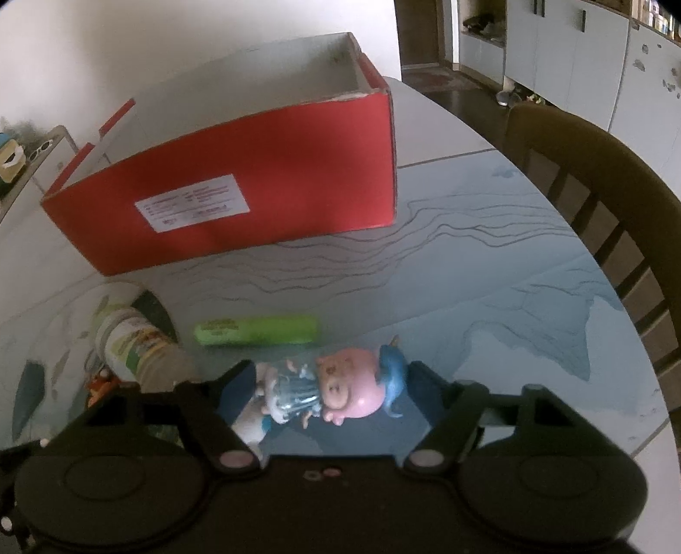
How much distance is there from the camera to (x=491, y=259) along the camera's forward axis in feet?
0.66

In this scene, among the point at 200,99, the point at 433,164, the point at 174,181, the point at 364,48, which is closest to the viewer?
the point at 174,181

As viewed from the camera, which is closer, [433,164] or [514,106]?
[433,164]

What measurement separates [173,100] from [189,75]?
3.7cm

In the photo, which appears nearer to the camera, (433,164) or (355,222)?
(355,222)

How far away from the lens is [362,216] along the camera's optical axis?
0.726ft

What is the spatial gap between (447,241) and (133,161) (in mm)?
211

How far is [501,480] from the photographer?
4.9 centimetres

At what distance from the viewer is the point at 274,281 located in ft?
0.71

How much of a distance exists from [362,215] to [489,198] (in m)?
0.11

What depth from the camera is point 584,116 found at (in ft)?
4.13

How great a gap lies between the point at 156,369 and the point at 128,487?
11.5 centimetres

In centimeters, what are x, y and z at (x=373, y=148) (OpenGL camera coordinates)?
(1.9, 7.3, -17.4)

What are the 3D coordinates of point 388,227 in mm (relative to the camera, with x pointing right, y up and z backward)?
(35, 36, -230)

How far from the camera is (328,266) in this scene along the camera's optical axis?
0.709 feet

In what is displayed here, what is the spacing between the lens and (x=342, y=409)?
0.436 feet

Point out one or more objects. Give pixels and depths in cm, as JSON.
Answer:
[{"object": "bench", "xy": [491, 299], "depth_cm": 18.4}, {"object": "red box", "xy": [254, 204], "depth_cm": 20.2}]

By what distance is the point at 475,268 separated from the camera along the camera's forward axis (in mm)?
198
